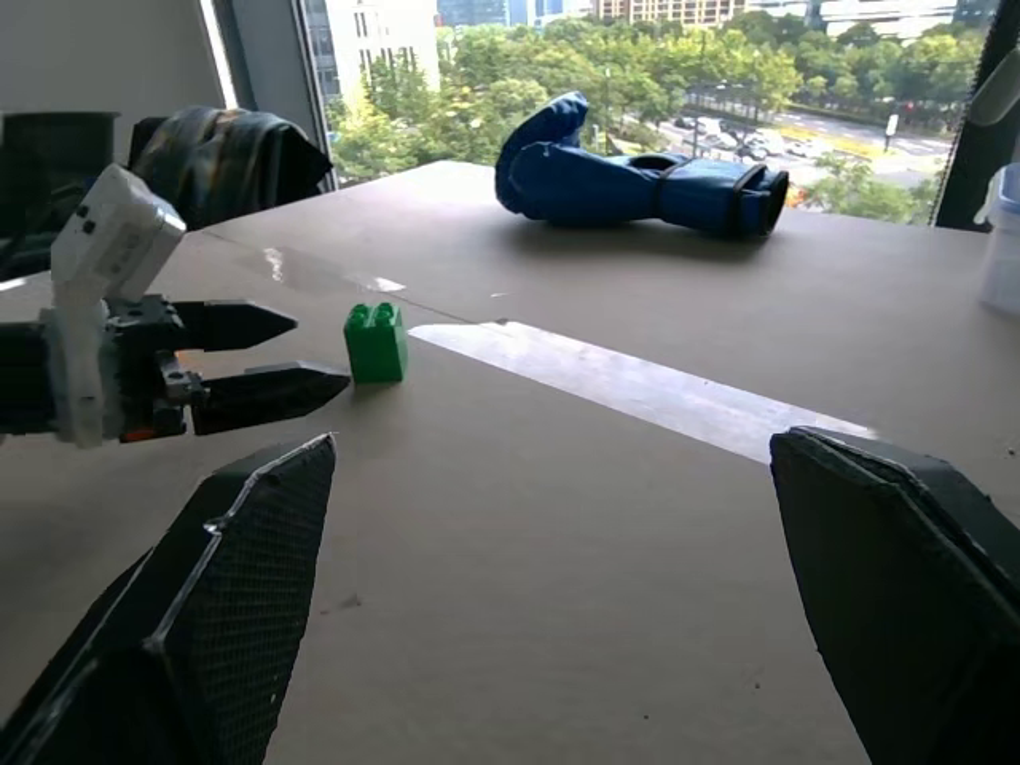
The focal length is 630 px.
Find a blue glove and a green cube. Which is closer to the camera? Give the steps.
Blue glove: pixel (638, 174), depth: about 58.9 cm
Green cube: pixel (378, 341), depth: about 38.1 cm
Depths: 38.1 < 58.9
Closer to the camera: green cube
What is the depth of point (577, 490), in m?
0.292
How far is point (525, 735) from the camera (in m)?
0.196
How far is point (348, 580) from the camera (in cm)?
25.5
